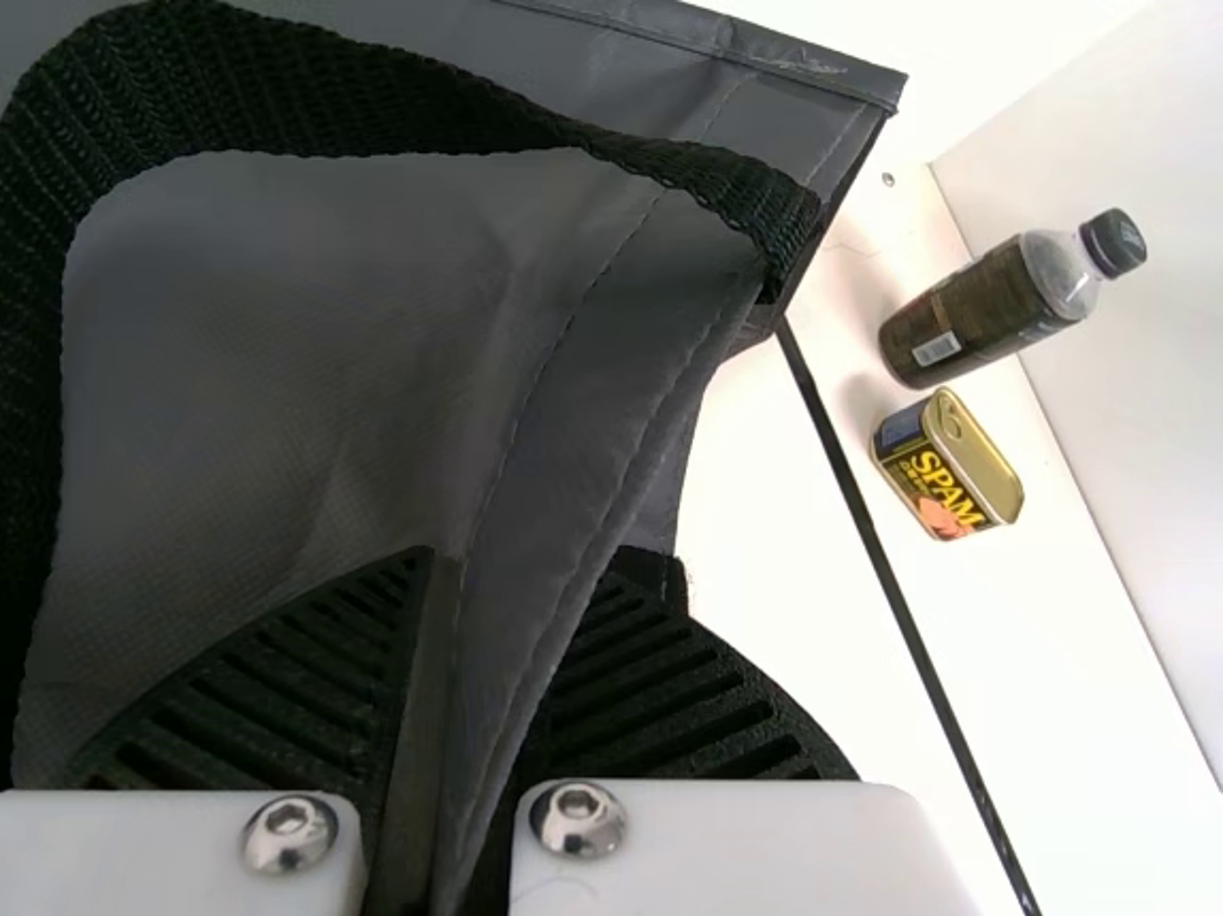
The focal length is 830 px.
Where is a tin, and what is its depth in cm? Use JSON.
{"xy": [940, 463], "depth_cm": 52.4}
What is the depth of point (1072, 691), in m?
0.595
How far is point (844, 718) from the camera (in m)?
0.465
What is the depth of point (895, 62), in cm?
56.1
